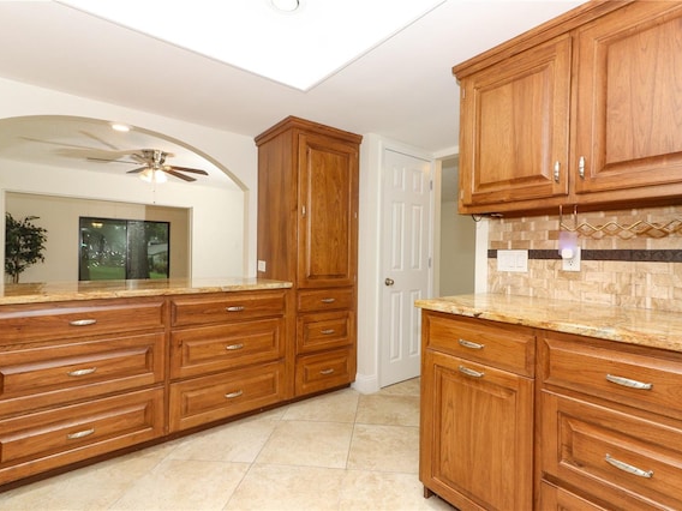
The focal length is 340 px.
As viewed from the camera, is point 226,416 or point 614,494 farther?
point 226,416

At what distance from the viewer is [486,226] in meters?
1.98

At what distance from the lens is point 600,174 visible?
1.28 meters

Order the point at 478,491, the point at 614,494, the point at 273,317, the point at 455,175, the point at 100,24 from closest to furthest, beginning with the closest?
the point at 614,494, the point at 478,491, the point at 100,24, the point at 273,317, the point at 455,175

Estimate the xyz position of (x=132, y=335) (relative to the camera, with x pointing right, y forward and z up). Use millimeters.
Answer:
(-1195, 2010, -461)

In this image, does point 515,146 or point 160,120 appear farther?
point 160,120

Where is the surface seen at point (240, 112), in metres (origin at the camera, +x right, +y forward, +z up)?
(-0.73, 2.53, 1.06)

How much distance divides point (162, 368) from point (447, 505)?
1.73 meters

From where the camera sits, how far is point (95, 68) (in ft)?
6.56

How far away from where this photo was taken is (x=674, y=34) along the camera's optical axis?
1.09m

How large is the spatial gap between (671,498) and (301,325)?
220 centimetres

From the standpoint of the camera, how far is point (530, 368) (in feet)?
3.92

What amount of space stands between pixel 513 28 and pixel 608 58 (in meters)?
0.43

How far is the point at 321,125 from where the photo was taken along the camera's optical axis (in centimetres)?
273

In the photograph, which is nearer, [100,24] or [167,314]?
[100,24]

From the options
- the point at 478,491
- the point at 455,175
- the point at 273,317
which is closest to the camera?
the point at 478,491

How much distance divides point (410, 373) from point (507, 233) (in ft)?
6.25

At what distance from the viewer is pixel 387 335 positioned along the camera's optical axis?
3.06 metres

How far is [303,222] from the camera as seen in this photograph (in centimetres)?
269

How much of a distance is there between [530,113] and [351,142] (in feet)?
5.51

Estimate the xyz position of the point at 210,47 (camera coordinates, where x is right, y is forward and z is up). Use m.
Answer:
(-0.68, 1.82, 1.10)

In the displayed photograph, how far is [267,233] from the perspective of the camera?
2982 mm

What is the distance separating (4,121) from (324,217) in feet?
6.96
